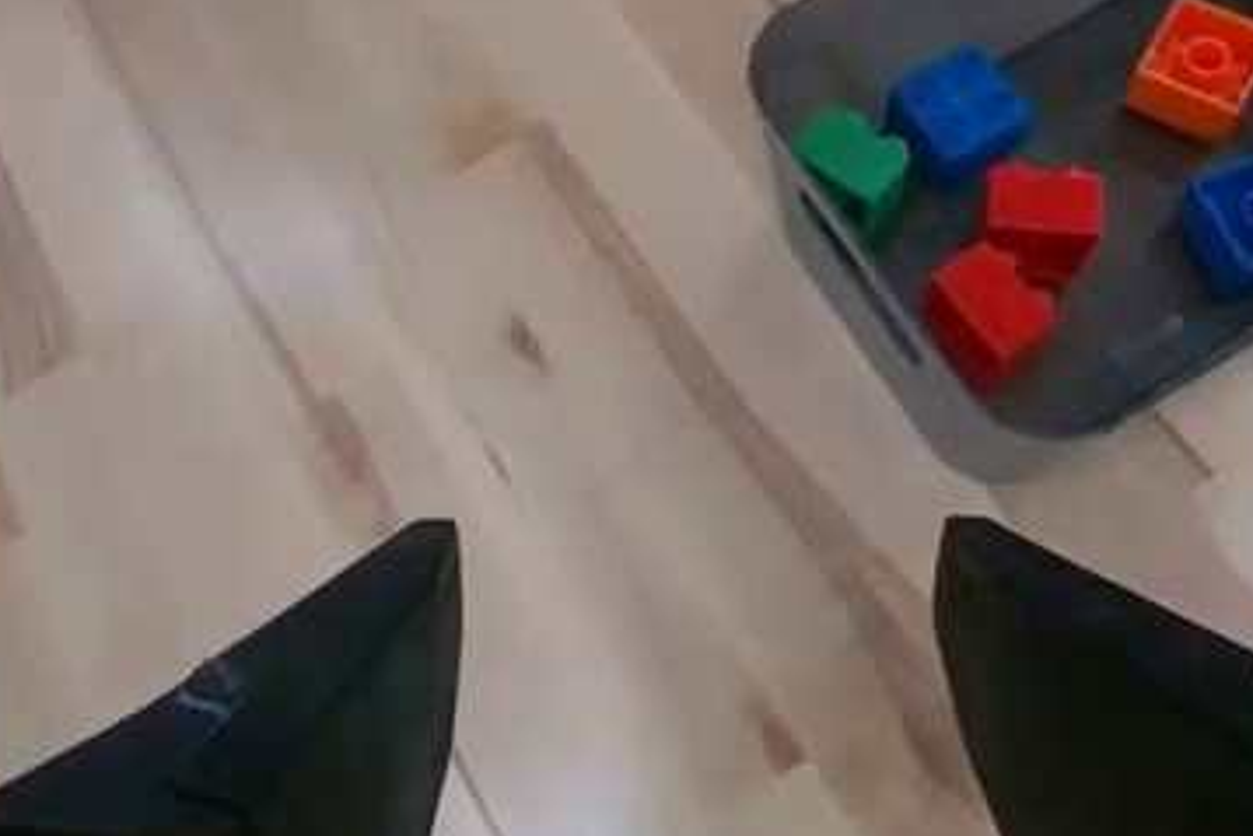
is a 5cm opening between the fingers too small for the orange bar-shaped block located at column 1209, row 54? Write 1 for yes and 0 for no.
0
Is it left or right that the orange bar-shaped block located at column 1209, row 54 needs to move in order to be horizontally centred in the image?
Left.
